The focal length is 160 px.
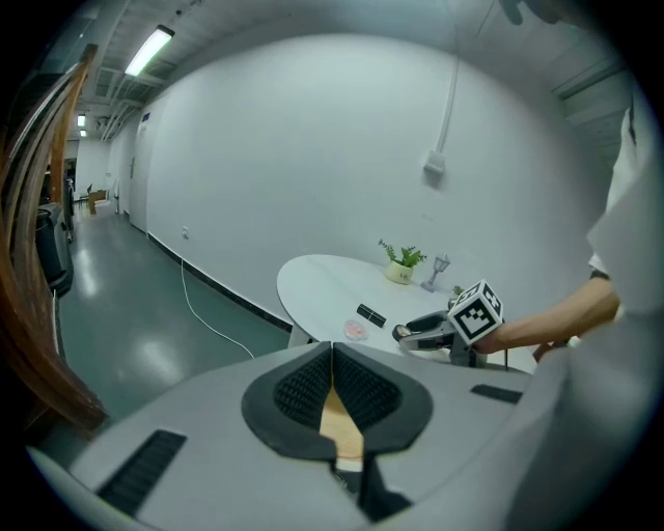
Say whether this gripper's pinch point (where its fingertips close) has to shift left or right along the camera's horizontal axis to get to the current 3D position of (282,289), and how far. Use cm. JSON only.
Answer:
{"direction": "left", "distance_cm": 13.0}

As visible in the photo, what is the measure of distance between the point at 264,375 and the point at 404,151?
92.9 cm

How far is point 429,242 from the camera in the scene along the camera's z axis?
0.738m

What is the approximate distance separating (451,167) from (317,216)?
75.4 cm

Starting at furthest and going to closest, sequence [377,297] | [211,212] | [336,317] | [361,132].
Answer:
[211,212] > [361,132] > [377,297] > [336,317]

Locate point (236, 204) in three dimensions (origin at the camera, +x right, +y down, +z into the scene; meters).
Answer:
(-0.668, -0.415, 0.944)

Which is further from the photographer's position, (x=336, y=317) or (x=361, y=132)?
(x=361, y=132)

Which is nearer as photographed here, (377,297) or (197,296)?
(377,297)

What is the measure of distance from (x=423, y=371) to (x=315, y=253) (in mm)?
862

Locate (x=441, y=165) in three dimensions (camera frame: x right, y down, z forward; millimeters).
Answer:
(519, -476, 586)

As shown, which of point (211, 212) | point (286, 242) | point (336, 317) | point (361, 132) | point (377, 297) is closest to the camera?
point (336, 317)

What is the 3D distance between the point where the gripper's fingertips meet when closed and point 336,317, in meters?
0.239

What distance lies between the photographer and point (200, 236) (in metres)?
1.125

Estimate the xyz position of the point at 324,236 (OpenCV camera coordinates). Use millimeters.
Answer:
(-48, -155, 863)

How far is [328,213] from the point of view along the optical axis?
2.689ft

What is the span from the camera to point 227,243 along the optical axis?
41.50 inches

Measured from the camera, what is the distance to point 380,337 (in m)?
0.319

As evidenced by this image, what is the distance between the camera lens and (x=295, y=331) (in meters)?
0.520

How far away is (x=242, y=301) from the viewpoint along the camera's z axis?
1176mm

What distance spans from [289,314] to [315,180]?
73.4cm

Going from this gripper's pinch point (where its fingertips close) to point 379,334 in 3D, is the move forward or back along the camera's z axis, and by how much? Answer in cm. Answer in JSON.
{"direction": "forward", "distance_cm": 21.9}

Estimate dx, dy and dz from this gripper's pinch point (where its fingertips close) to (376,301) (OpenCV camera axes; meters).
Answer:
(0.125, 0.059, 0.357)

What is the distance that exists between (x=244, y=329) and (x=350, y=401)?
1.212 m

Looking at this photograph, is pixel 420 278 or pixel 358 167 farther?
pixel 420 278

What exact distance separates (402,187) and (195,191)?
1564 mm

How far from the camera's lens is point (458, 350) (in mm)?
210

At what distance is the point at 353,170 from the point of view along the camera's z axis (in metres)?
0.727
